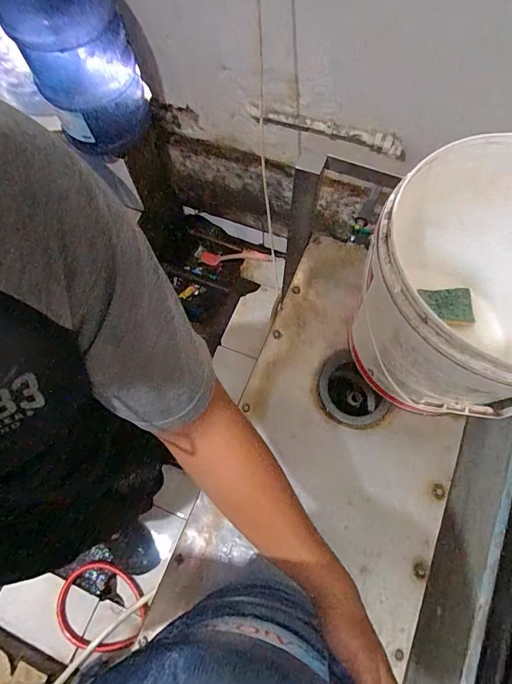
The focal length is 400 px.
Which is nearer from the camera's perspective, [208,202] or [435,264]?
[435,264]

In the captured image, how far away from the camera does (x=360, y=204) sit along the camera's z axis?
3.814 feet

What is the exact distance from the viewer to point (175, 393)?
351 millimetres

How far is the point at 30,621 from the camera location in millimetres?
1169

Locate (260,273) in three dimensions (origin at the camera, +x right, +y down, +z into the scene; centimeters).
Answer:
(1.8, -27.1, 158.3)

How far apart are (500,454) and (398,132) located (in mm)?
751

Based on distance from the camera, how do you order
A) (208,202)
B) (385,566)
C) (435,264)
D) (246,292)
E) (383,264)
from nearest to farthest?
(383,264) < (385,566) < (435,264) < (208,202) < (246,292)

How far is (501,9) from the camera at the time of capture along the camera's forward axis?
55.4 cm

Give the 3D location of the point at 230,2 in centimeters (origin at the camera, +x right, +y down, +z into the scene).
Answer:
(-5.2, -68.1, 80.0)

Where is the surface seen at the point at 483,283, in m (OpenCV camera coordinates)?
(0.393, -0.101, 0.688)

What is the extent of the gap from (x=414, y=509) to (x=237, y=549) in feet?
0.92

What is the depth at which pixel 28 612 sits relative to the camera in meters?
1.18

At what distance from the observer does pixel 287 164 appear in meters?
1.15

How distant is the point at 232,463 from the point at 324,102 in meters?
0.90

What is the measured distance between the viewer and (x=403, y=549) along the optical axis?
0.61 meters

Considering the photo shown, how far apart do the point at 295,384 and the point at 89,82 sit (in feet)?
2.91

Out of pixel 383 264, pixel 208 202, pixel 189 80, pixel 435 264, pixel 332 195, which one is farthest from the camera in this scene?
pixel 208 202

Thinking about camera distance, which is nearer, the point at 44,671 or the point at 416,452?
the point at 416,452

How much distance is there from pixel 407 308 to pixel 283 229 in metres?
1.02

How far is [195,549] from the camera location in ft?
2.01

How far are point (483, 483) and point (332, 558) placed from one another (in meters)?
0.45

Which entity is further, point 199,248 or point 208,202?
point 199,248

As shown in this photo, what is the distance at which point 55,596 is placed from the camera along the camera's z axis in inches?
47.40
